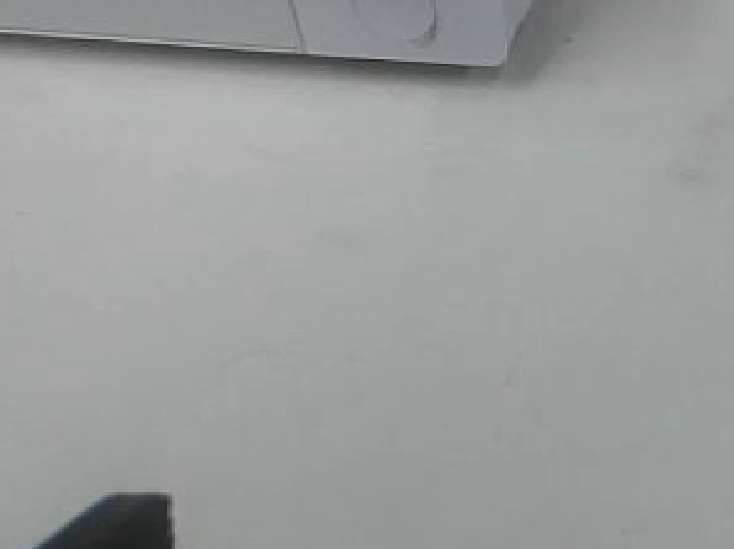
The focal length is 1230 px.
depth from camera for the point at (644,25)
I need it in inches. Approx. 21.9 in.
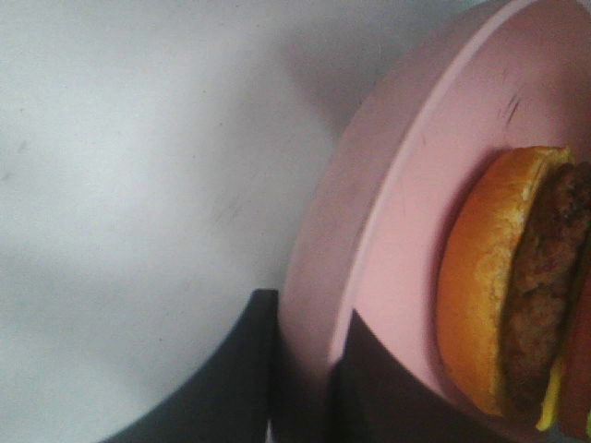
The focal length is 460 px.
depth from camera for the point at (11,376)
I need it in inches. Approx. 6.4 in.
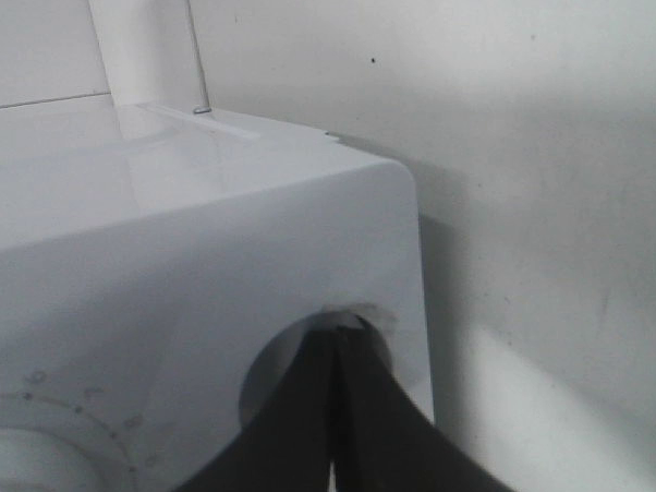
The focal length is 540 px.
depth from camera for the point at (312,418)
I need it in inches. Approx. 3.3 in.
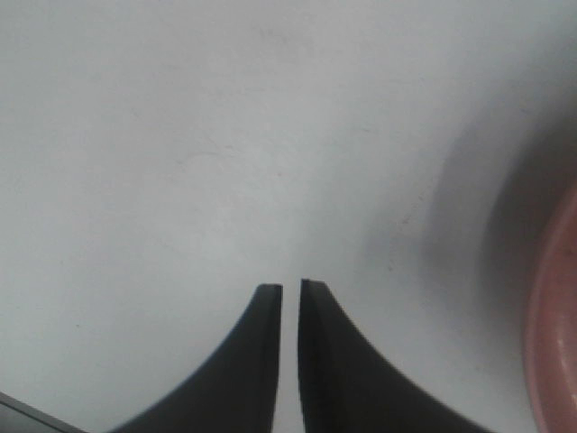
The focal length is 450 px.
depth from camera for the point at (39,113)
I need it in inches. Approx. 8.8 in.
